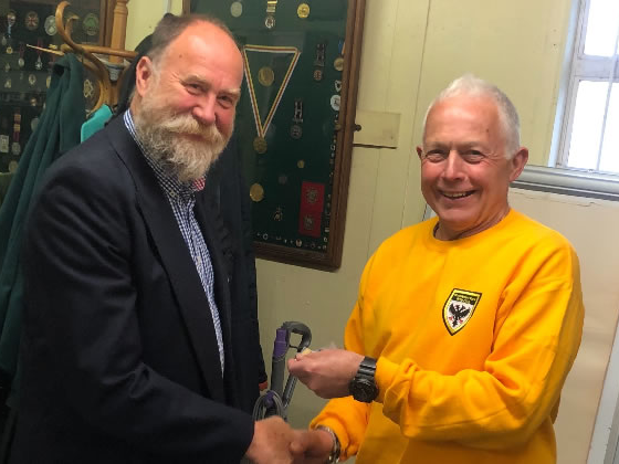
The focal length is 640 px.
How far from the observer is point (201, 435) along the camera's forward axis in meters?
1.20

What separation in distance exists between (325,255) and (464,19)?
91 cm

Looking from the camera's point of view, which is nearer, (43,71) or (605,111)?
(605,111)

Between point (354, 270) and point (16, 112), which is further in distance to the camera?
point (16, 112)

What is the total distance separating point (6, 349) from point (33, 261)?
2.96ft

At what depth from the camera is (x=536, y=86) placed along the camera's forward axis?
77.6 inches

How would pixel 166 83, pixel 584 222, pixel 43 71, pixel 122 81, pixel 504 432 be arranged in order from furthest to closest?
pixel 43 71 > pixel 122 81 > pixel 584 222 > pixel 166 83 > pixel 504 432

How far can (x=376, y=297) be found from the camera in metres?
1.39

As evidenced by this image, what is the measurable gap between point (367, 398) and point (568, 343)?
1.23 ft

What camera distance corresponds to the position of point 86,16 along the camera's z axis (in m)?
2.54

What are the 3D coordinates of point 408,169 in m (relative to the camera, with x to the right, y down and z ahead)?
(0.33, -0.21, 2.16)

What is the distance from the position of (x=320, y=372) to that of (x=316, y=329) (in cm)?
110

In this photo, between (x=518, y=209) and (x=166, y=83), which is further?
(x=518, y=209)

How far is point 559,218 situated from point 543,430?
685 millimetres

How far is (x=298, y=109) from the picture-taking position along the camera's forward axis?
2.25m

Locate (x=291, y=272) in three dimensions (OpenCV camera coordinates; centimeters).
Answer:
(-7, 15, 237)

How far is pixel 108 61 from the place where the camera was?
221 cm

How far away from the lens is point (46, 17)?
2635mm

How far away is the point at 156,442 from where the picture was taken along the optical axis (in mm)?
1172

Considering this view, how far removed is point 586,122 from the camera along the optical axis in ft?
6.72

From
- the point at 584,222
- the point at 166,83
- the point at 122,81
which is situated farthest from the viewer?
the point at 122,81

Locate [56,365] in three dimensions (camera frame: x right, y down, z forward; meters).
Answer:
(-0.46, 0.24, 1.16)

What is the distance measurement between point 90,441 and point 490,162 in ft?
3.06
